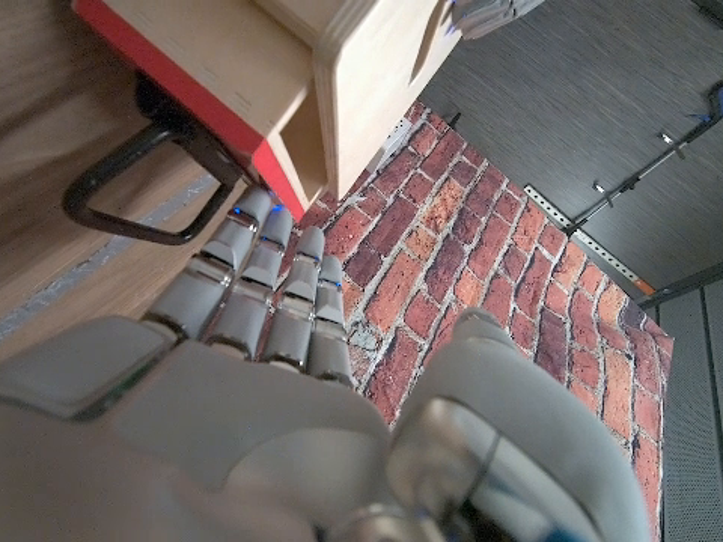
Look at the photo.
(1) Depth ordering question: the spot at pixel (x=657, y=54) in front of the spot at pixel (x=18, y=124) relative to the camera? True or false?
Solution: false
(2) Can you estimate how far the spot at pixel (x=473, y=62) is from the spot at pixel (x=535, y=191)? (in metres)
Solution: 0.73
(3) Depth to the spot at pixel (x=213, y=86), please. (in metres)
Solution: 0.11
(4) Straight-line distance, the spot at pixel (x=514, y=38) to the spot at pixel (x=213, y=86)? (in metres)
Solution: 1.96
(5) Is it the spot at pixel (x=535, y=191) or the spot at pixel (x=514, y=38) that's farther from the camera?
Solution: spot at pixel (x=535, y=191)
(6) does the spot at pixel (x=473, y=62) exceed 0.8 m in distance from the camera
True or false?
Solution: true
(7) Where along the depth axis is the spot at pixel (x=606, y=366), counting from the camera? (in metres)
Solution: 0.76
